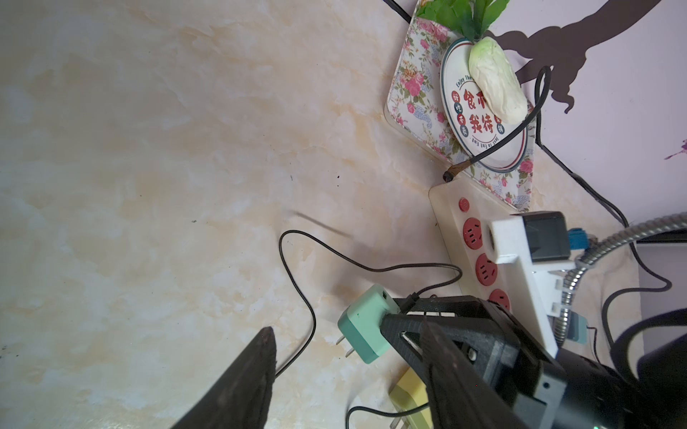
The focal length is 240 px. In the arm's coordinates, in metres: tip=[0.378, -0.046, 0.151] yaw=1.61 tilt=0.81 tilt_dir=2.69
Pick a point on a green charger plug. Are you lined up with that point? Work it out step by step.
Green charger plug: pixel (359, 324)
Where the gripper would land if it went straight down: (278, 299)
Gap right in the image ≈ 0.054 m
Gap up in the image ≈ -0.015 m
Image right, in the arm's axes = (cos(yaw), sin(yaw)) = (cos(1.61), sin(1.61)) = (-0.039, 0.999)
Image up, in the arm's axes = (-sin(yaw), cos(yaw)) = (-0.999, -0.039)
Move = gap right × image right + gap up × image up = 0.054 × (-0.039, 0.999) + (-0.015) × (-0.999, -0.039) = (0.013, 0.055) m
Goal = tip + move = (0.378, -0.046) + (0.013, 0.055) = (0.391, 0.009) m
Length of the move = √(0.013² + 0.055²) = 0.057 m
Lined up (within 0.02 m)? 0.057 ≥ 0.02, so no
